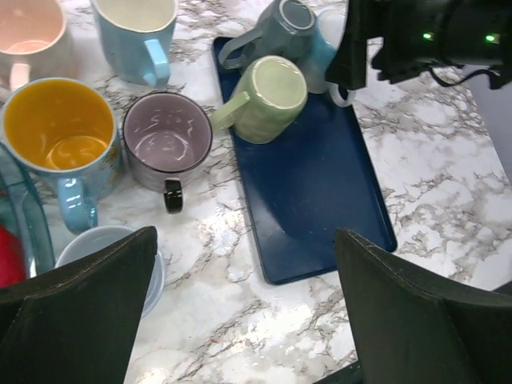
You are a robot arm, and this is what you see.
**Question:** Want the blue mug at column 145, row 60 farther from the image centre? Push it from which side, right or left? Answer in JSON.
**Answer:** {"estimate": "right"}

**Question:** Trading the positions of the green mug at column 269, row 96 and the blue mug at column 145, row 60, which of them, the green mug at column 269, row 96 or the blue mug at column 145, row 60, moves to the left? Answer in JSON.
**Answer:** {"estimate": "the green mug"}

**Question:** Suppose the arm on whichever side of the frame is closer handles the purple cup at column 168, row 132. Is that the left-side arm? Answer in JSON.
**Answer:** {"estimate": "yes"}

